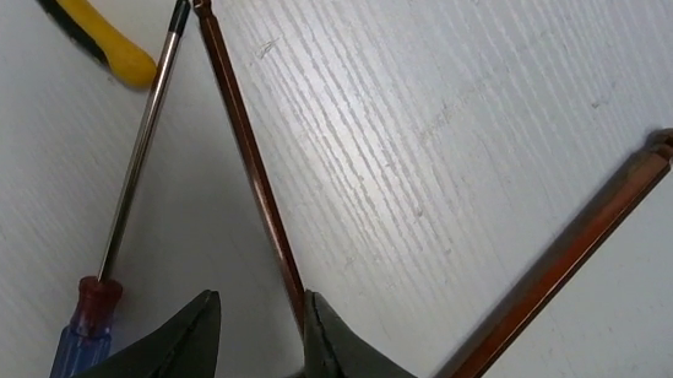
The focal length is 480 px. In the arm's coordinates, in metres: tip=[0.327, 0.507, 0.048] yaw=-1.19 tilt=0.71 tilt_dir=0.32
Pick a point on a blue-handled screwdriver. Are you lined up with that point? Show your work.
Blue-handled screwdriver: at (85, 323)
Going straight down, the gripper lands at: (259, 281)
Error right in the picture ≈ -0.061 m
Error up in the picture ≈ -0.012 m
Picture right, in the arm's axes = (cos(yaw), sin(yaw)) = (cos(-1.19), sin(-1.19)) = (0.372, -0.928)
Picture up, in the arm's axes = (-sin(yaw), cos(yaw)) = (0.928, 0.372)
Move = error right × picture right + error up × picture up = -0.061 × (0.372, -0.928) + (-0.012) × (0.928, 0.372) = (-0.034, 0.052) m
Goal = tip + move = (0.327, 0.507) + (-0.034, 0.052) = (0.293, 0.559) m
Distance to move = √((-0.034)² + 0.052²) = 0.062 m
Lined up (within 0.02 m)? 0.062 ≥ 0.02, so no
